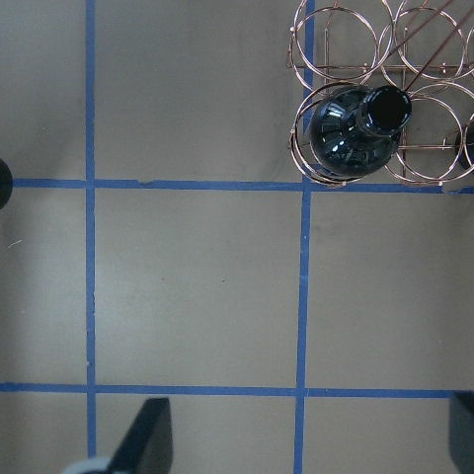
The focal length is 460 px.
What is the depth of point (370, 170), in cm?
35.8
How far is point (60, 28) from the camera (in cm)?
50.2
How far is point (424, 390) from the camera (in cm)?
53.7
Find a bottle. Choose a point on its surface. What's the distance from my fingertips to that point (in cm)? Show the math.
Where the fingertips would meet: pixel (307, 405), depth ≈ 16.0 cm
Bottle: pixel (356, 123), depth ≈ 29.0 cm
Forward = object depth − fingertip depth = 29.0 − 16.0 = 13.0 cm
Right of the fingertips ≈ 4.0 cm
Down from the fingertips ≈ -13.0 cm
Straight-line distance = √(forward² + right² + down²) = √(13.0² + 4.0² + (-13.0)²) = 18.8 cm
